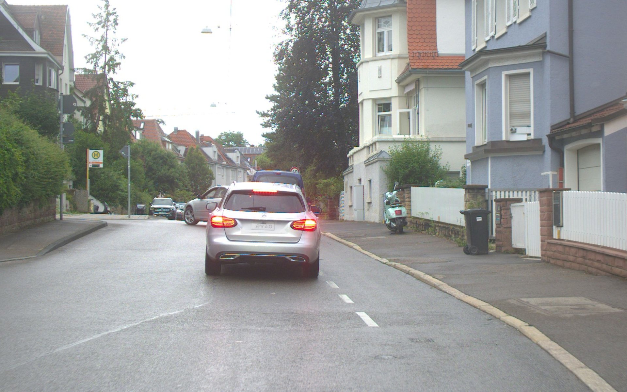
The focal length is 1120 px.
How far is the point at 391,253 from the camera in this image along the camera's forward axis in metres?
23.9

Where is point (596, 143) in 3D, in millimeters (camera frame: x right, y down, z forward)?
(6245, -1056, 24550)

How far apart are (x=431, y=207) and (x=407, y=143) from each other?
27.4ft

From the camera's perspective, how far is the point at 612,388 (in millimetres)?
8137

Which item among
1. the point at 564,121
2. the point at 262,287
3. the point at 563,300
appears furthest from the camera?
the point at 564,121

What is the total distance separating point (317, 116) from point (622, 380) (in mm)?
44322

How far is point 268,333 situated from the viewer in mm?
11160

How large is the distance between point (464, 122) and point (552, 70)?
563 inches

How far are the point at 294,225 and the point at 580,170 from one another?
11.1m

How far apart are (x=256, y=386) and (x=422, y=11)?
1335 inches

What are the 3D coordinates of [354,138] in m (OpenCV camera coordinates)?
(2.02, -2.46, 52.03)

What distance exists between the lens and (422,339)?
10766 mm

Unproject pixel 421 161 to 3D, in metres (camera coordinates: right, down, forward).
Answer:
(3.86, -1.06, 39.07)

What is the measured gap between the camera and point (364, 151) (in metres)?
46.6

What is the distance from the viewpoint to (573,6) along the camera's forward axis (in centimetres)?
2576

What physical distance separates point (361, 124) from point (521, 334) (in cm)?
4192

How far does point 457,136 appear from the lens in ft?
133

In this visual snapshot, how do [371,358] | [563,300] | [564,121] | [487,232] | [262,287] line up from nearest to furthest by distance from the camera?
[371,358] → [563,300] → [262,287] → [487,232] → [564,121]

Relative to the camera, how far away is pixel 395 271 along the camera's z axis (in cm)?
1908

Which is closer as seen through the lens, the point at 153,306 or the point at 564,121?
the point at 153,306

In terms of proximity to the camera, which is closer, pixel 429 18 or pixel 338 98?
pixel 429 18

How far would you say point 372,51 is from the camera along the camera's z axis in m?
45.8

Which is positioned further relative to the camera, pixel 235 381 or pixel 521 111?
pixel 521 111
